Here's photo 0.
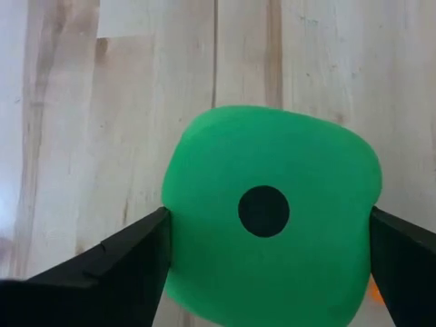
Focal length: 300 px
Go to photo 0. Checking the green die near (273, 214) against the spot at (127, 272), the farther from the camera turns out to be the green die near (273, 214).
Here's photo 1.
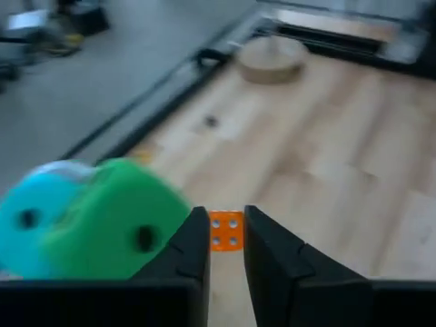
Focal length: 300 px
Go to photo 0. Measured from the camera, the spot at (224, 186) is 100 mm away.
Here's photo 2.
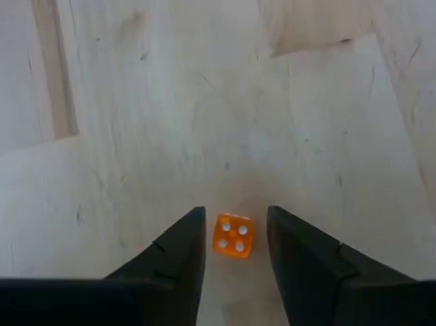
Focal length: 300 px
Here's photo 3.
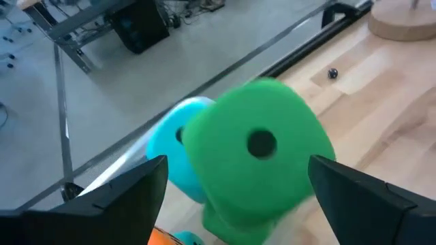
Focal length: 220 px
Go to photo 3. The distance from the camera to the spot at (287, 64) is 477 mm.
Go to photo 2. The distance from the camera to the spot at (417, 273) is 111 mm.
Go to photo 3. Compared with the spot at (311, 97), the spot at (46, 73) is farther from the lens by 2547 mm.
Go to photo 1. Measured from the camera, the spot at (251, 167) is 469 mm away.
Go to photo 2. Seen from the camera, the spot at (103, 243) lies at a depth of 117 mm.
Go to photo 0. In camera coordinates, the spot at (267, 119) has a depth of 102 mm.
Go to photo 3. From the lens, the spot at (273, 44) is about 2010 mm away.
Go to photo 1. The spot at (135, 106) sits 2079 mm from the camera.
